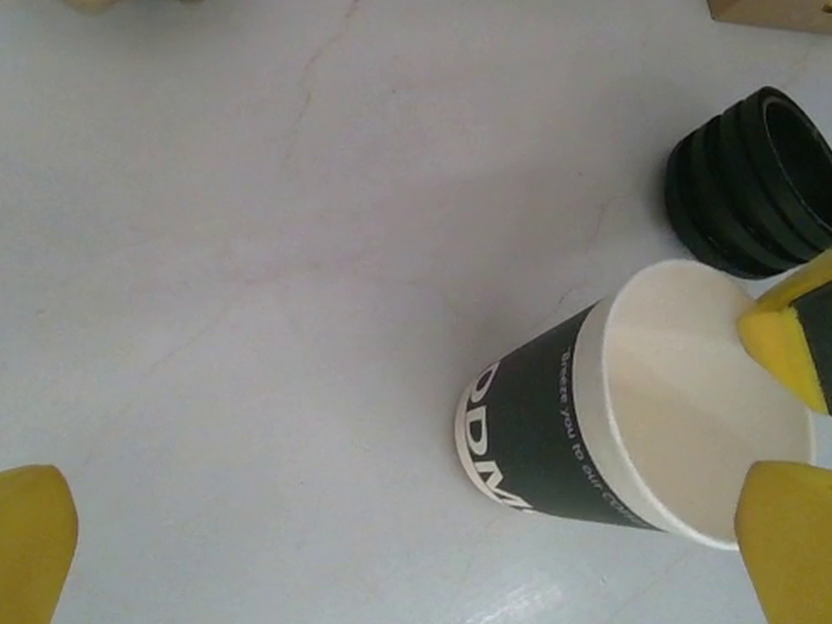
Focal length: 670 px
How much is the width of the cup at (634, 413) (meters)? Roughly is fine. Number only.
0.10
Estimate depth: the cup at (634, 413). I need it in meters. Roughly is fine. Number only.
0.19
